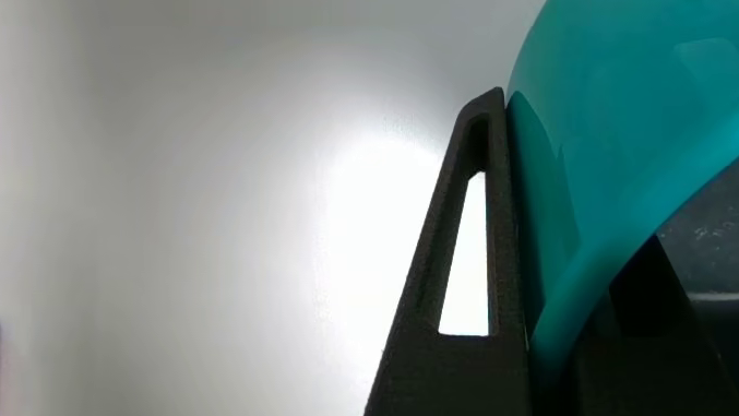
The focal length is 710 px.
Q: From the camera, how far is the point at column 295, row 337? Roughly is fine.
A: 0.23 metres
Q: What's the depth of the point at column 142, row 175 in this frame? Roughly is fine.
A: 0.21 metres
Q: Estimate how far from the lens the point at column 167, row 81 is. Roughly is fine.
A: 0.20 metres
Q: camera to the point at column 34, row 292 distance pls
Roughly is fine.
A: 0.22 metres
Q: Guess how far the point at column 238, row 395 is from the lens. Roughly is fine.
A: 0.24 metres
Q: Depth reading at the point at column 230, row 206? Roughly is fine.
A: 0.21 metres
